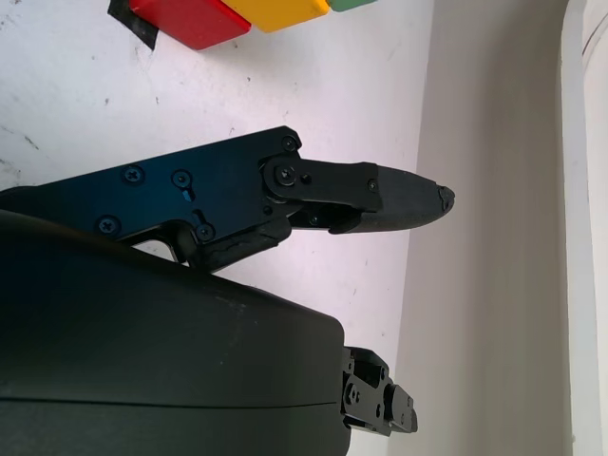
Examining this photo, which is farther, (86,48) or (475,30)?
(475,30)

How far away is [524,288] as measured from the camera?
2.753ft

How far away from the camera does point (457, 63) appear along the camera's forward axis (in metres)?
1.068

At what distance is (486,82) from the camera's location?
1.078 meters

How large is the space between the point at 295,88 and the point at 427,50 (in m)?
0.616

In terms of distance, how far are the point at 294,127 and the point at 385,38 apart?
0.333m

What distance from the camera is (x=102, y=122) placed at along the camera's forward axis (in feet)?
0.636

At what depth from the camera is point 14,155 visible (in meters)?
0.160

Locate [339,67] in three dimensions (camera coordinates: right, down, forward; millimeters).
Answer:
(33, -192, 443)

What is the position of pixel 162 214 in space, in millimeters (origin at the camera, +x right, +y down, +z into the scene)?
(-30, -3, 76)

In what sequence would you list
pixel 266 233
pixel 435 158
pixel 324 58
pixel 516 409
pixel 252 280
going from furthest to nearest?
pixel 435 158, pixel 516 409, pixel 324 58, pixel 252 280, pixel 266 233

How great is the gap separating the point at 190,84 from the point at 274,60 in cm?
10.8

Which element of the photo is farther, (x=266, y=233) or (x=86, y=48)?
(x=86, y=48)

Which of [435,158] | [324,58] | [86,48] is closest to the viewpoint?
[86,48]

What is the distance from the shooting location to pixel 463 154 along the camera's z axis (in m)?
1.016

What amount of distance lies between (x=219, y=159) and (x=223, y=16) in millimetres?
177

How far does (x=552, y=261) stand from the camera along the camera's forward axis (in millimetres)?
829

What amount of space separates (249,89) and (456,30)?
1017mm

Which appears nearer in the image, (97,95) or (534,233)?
(97,95)

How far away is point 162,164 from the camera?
0.078 m

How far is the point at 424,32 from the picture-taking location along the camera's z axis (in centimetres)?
81.1

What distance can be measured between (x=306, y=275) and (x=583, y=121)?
2.269 ft

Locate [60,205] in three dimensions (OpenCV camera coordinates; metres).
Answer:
(-0.046, -0.004, 0.068)
